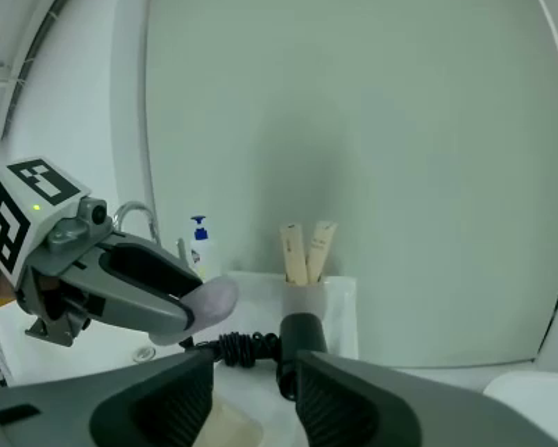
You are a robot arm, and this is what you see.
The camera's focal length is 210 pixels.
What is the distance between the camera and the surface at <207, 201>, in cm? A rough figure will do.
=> 73 cm
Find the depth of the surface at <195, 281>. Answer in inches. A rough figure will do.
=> 7 in
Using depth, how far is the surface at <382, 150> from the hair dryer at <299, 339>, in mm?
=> 519 mm
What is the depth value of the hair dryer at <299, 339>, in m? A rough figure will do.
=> 0.26 m
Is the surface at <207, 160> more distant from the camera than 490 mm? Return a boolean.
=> true
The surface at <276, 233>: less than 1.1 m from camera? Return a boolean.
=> true
